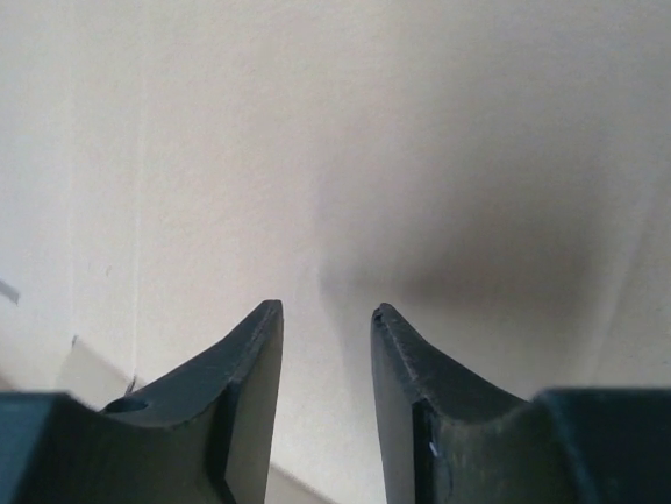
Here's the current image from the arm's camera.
In three-dimensional space, how far apart are point column 278, row 62 and point column 255, row 69? Measure in mm. Roughly is fine.
11
Tell me if point column 255, row 69 is nearer to the camera than 300 millimetres. (yes/no)
Yes
How far is point column 521, row 339 to point column 602, row 0? Measure in mm. Roughly is fine.
86
Distance of point column 205, row 310 relative to point column 569, row 130? Measure in mm. Roughly is fine.
151
Give me the depth of point column 569, row 130. Measure in mm. Roughly is fine.
124
I want to know how far point column 602, row 0 is from the camera. Measure in mm. Roughly is fine.
115
